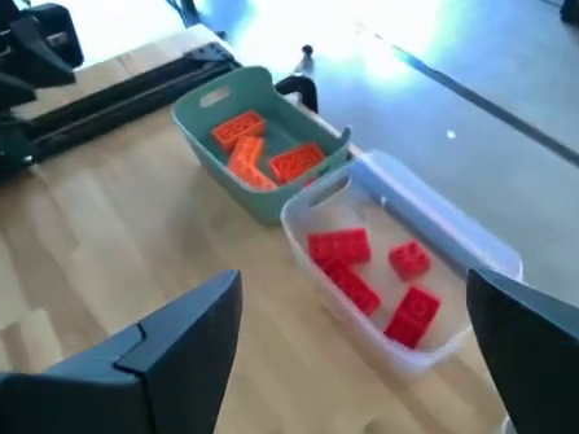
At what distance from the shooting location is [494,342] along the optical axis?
8.9 cm

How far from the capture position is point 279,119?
0.586 meters

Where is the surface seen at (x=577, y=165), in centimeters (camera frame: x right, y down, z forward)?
(119.0, -21.4, 164.3)

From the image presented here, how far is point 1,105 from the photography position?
367 mm

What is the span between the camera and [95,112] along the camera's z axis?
0.632 meters

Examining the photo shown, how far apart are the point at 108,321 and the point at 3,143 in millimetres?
306

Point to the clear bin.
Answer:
[466, 257]

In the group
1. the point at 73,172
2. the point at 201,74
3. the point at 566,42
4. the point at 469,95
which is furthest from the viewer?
the point at 566,42

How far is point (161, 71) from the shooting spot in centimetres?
67.5

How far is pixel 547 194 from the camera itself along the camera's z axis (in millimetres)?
1552

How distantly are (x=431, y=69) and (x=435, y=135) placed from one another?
0.519m

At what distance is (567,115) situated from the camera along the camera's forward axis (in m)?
1.828

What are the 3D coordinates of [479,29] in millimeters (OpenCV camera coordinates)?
(1093, -1077, 2315)

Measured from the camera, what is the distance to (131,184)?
1.814 ft

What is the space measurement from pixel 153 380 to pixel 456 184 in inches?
66.80

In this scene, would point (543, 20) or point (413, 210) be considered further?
point (543, 20)

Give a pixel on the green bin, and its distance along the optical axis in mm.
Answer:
(209, 114), 560 mm

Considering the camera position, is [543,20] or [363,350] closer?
[363,350]

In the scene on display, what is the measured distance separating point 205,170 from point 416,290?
31.4 centimetres
